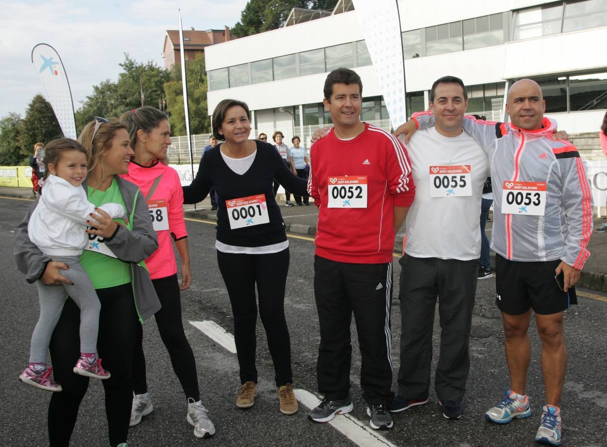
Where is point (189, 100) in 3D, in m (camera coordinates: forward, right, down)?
(62.78, -12.25, -13.27)

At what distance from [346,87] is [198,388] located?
221 cm

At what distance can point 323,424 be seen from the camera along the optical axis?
3.52m

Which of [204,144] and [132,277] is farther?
[204,144]

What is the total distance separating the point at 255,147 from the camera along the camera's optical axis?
3.85m

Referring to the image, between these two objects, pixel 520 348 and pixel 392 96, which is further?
pixel 392 96

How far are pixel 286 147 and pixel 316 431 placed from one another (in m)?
13.7

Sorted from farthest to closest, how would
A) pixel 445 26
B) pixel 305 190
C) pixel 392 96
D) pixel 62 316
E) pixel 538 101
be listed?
pixel 445 26 → pixel 392 96 → pixel 305 190 → pixel 538 101 → pixel 62 316

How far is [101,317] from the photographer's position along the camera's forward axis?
294 centimetres

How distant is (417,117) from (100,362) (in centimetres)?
232

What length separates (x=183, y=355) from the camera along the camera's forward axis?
3.52 metres

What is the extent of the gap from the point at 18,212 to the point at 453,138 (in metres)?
17.7

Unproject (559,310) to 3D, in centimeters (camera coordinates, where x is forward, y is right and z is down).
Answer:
(329, 145, 49)

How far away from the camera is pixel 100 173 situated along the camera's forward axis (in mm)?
3000

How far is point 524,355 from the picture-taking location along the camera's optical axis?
3518 millimetres

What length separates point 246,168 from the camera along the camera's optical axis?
12.4ft

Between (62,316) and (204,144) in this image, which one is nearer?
(62,316)

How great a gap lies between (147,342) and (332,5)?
7478 cm

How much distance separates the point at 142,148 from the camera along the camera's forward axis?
3535mm

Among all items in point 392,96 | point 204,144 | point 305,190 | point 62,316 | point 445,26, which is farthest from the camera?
point 204,144

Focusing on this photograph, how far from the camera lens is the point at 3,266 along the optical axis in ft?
30.6

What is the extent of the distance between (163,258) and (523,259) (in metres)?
2.10

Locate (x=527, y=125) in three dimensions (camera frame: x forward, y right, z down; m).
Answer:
(3.34, 1.28, -0.56)
